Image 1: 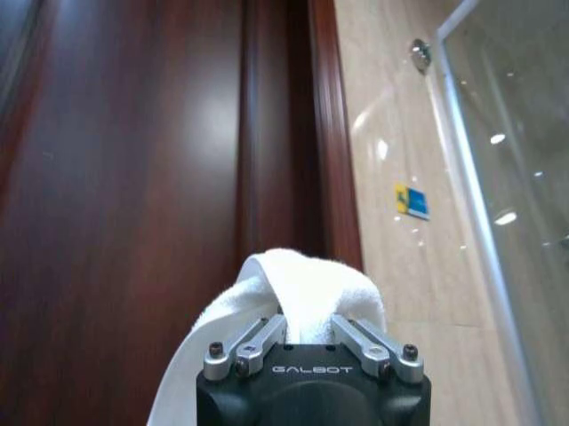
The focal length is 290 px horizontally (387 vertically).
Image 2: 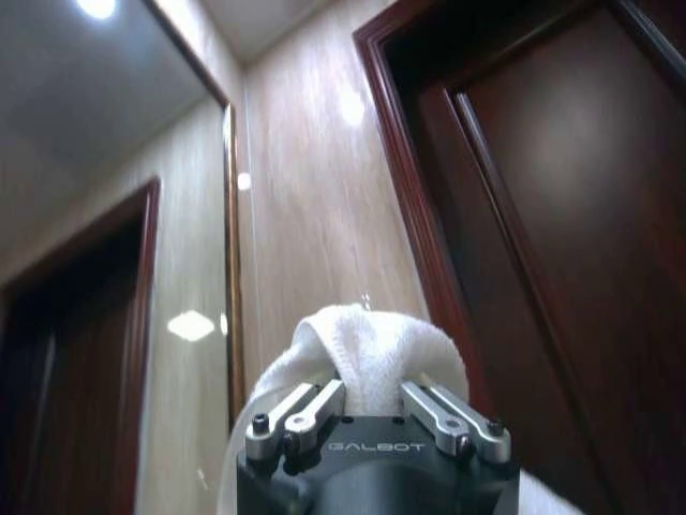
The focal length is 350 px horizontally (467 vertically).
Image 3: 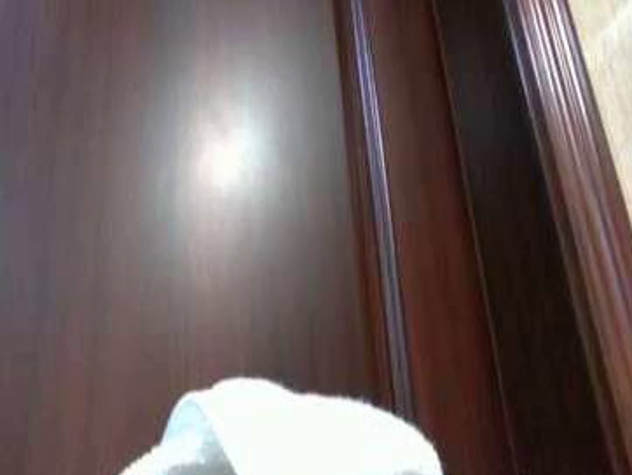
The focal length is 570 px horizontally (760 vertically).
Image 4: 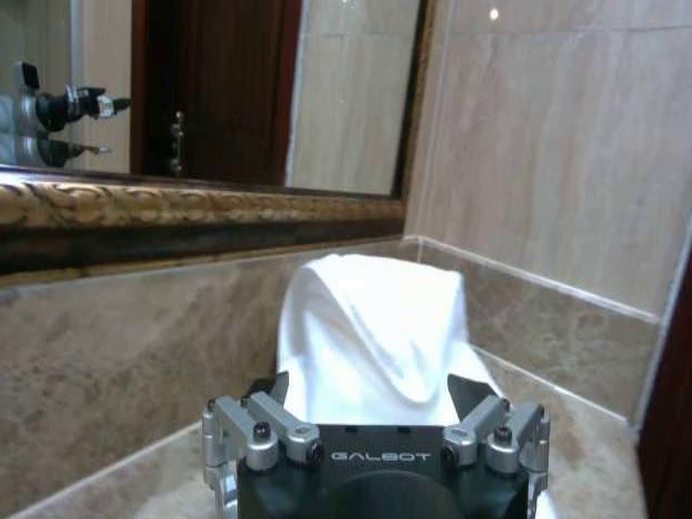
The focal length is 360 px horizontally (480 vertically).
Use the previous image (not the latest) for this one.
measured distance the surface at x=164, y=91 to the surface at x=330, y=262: 19 centimeters.
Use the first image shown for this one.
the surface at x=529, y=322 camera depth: 76 centimeters.
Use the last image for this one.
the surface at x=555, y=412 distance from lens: 45 centimeters.
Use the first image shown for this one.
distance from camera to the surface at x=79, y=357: 40 centimeters.
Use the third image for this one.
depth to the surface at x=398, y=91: 66 centimeters.
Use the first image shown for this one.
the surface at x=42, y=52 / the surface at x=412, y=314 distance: 78 centimeters.
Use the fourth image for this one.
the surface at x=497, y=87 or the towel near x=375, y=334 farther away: The surface at x=497, y=87.
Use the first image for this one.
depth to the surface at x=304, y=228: 63 centimeters.
